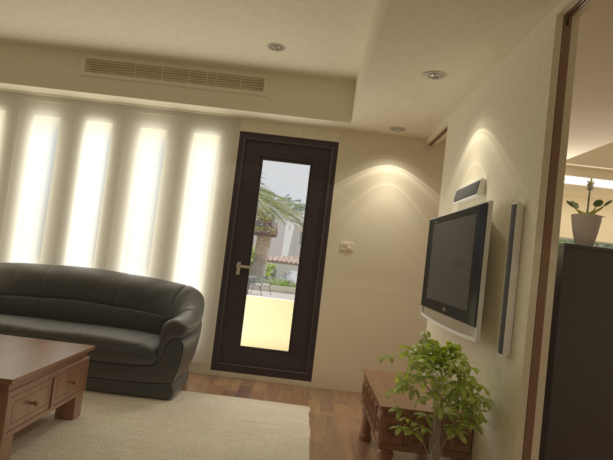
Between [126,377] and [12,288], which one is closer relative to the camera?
[126,377]

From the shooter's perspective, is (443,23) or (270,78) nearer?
(443,23)

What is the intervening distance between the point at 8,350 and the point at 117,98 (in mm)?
2807

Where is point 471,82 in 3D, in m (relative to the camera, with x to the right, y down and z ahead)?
(1.14, -1.02, 3.66)

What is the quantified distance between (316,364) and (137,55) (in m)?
3.47

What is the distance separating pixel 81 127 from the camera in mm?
5399

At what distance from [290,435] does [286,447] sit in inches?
9.8

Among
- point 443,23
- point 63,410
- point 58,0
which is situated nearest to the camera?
point 443,23

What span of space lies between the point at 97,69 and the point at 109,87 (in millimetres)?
384

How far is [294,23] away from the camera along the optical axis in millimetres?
3990

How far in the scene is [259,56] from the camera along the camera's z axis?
4.75 meters

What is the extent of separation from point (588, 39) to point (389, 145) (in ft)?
8.68

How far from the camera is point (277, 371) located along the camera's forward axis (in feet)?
17.3

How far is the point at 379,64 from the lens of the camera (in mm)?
3532

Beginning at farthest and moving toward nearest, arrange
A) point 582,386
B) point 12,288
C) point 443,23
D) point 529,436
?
1. point 12,288
2. point 443,23
3. point 582,386
4. point 529,436

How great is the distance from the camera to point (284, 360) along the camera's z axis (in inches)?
209

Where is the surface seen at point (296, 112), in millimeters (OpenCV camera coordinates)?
(-101, -1132, 5109)

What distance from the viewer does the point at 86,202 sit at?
5360 millimetres

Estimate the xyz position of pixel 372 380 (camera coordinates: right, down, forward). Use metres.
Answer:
(0.44, 1.02, 3.60)

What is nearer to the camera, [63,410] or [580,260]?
[580,260]

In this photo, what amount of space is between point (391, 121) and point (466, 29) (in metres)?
1.99

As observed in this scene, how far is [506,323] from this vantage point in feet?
8.53

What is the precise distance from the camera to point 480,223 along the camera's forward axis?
2.93 meters
